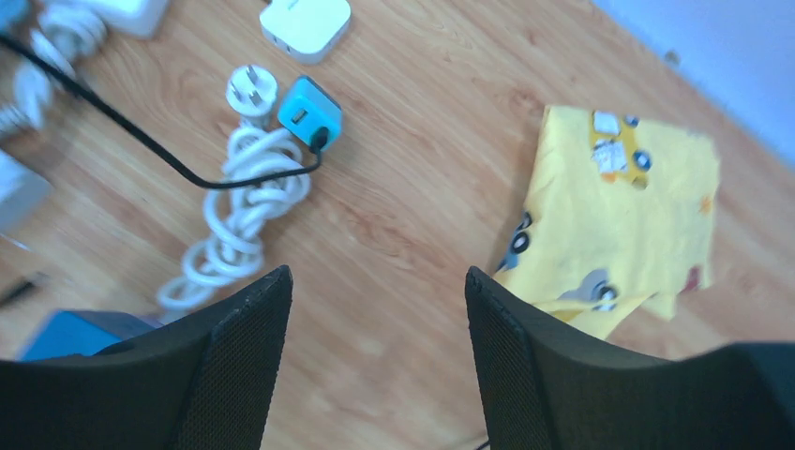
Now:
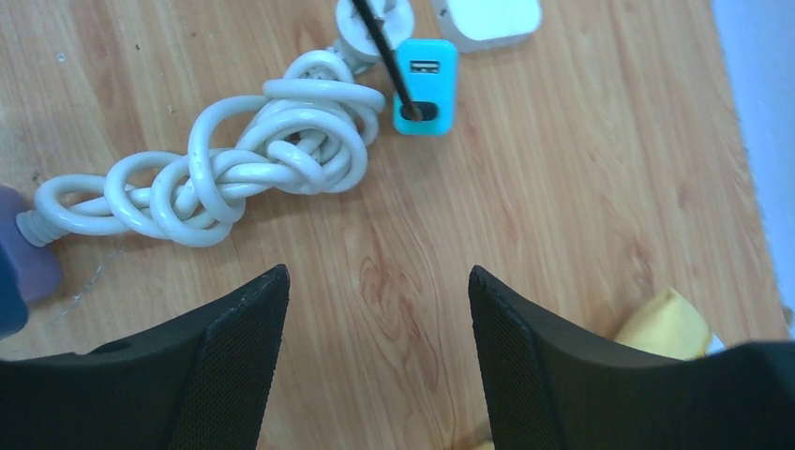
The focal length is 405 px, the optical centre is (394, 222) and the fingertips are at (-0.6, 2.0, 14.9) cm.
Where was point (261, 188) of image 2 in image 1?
[261, 224]
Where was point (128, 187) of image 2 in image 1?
[198, 268]
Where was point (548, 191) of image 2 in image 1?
[433, 102]
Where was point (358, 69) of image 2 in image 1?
[264, 122]
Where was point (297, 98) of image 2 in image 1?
[244, 164]
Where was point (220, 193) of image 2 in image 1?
[243, 239]
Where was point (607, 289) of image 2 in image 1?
[516, 134]
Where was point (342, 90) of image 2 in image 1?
[264, 142]
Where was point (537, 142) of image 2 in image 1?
[404, 78]
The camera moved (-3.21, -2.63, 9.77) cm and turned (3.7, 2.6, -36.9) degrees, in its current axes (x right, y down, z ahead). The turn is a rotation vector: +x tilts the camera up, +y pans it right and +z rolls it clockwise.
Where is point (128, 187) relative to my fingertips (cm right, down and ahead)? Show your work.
Same point in image 1: (198, 268)
Lens distortion: small
Without the rotation = (198, 268) rotated by (-3.7, -2.6, 36.9) degrees = (180, 158)
Disparity in x = 180 - 128 = 52 px
Pixels from centre = 180 - 394 = -214 px
Depth = (focal length · move right - pixels from centre · move ahead) / disparity = (405 · (-3.21) - (-214) · 9.77) / 52 = (-1300.05 - (-2090.78)) / 52 = 790.73 / 52 = 15.2 cm
Right of the camera = (x - centre x) · depth / focal length = (128 - 394) · 15.2 / 405 = -10.0 cm
Down from the camera = (y - centre y) · depth / focal length = (187 - 222) · 15.2 / 405 = -1.3 cm
Offset = (right, down, depth) - fingertips = (-10.0, -1.3, 15.2) - (-0.6, 2.0, 14.9) = (-9.4, -3.3, 0.3) cm
Would closing now pinch that exact spot? no
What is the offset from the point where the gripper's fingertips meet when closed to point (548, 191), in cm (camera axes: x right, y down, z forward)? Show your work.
Same point in image 1: (433, 102)
Lens distortion: small
Without the rotation = (433, 102) rotated by (-3.7, -2.6, 36.9) degrees = (470, 169)
Disparity in x = 470 - 548 = -78 px
Pixels from centre = 470 - 394 = 76 px
Depth = (focal length · move right - pixels from centre · move ahead) / disparity = (405 · (-3.21) - 76 · 9.77) / (-78) = (-1300.05 - 742.52) / (-78) = -2042.57 / (-78) = 26.2 cm
Right of the camera = (x - centre x) · depth / focal length = (548 - 394) · 26.2 / 405 = 10.0 cm
Down from the camera = (y - centre y) · depth / focal length = (191 - 222) · 26.2 / 405 = -2.0 cm
Offset = (right, down, depth) - fingertips = (10.0, -2.0, 26.2) - (-0.6, 2.0, 14.9) = (10.6, -4.0, 11.3) cm
Would closing now pinch that exact spot? no
